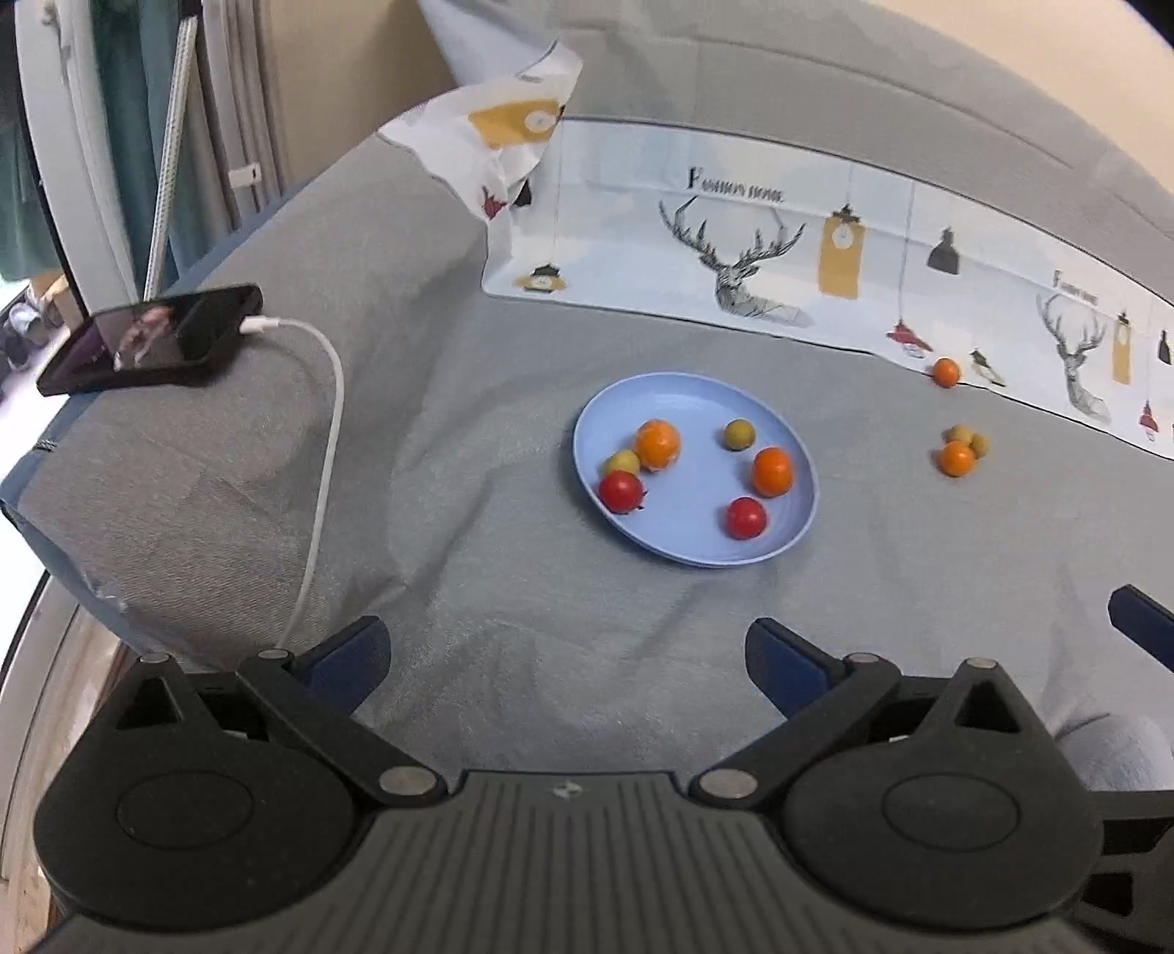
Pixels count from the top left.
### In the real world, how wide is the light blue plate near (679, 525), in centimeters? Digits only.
19.7

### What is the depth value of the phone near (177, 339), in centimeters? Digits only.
22.9

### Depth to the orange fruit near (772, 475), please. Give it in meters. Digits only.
0.402

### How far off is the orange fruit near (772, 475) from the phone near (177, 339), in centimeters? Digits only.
41.2

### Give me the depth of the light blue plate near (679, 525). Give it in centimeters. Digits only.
39.3

